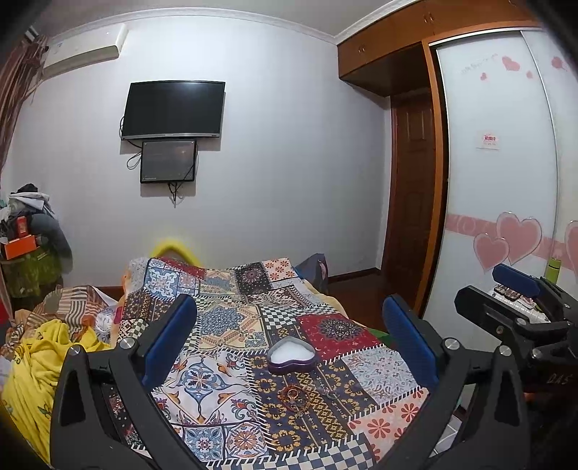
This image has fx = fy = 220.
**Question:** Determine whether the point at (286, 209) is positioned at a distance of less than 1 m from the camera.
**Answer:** no

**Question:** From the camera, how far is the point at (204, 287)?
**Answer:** roughly 0.78 m

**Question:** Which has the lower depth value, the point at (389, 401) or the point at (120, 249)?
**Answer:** the point at (389, 401)

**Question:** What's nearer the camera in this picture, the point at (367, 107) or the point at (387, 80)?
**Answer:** the point at (387, 80)

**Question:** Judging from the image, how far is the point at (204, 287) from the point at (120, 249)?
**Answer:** roughly 1.06 m

